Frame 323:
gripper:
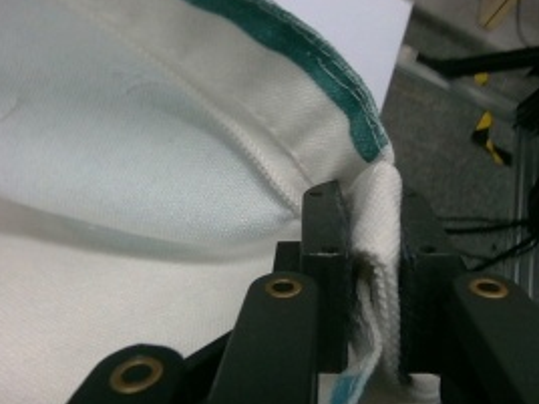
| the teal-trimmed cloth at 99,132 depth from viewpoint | 18.0 centimeters |
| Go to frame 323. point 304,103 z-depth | 15.5 centimeters |
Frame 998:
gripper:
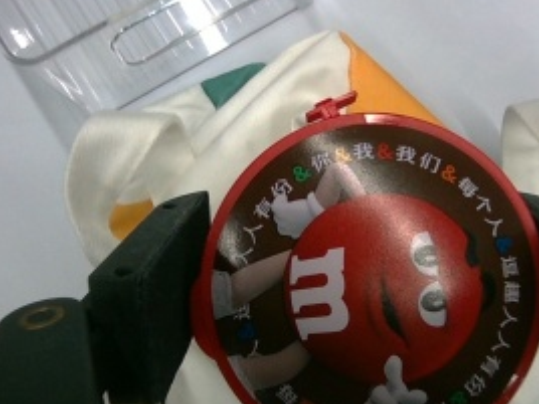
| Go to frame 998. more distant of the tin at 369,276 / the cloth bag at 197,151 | the cloth bag |
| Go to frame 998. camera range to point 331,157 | 7.8 centimeters |
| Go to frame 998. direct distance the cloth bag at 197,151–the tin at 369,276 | 13.6 centimeters |
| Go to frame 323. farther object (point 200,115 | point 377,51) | point 377,51 |
